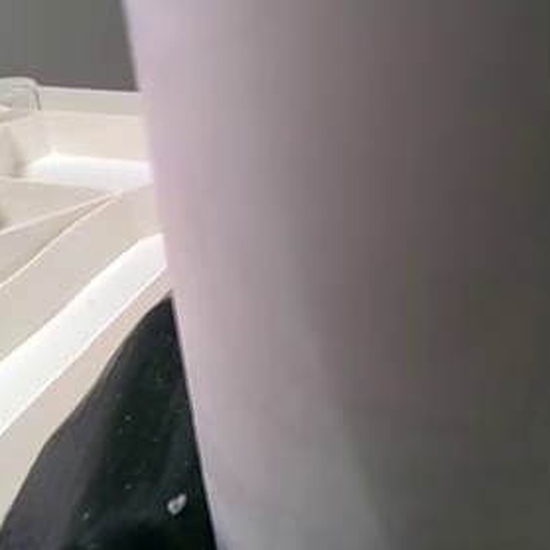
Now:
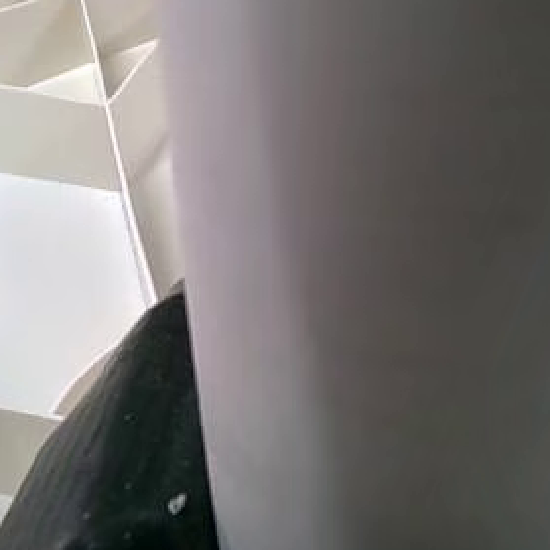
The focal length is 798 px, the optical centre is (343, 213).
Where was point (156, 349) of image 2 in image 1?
on the gripper
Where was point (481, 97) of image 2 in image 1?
out of view
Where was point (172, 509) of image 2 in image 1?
on the gripper
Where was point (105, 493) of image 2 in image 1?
on the gripper
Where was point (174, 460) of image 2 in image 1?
on the gripper
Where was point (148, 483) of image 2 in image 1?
on the gripper
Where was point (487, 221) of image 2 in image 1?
out of view
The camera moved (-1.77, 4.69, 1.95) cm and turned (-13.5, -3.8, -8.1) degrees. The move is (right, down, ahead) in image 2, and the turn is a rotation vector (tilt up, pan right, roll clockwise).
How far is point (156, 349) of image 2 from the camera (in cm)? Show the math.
Same point in image 1: it moves with the camera, so can't triangulate
Depth ~ 6.9 cm
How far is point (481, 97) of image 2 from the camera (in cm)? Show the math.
Same point in image 1: out of view, so can't triangulate
Depth ~ 4.3 cm
